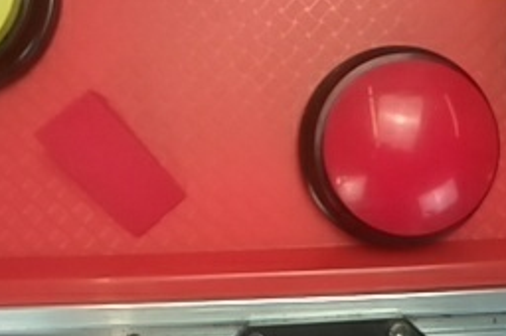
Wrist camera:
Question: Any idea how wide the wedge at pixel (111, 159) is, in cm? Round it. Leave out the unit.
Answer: 3

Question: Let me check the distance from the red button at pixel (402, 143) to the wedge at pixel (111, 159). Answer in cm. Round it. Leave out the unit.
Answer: 12

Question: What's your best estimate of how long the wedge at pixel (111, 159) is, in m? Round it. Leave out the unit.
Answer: 0.06

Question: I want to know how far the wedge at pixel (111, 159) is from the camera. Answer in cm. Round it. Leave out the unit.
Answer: 28

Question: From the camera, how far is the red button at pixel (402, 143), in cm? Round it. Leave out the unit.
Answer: 26

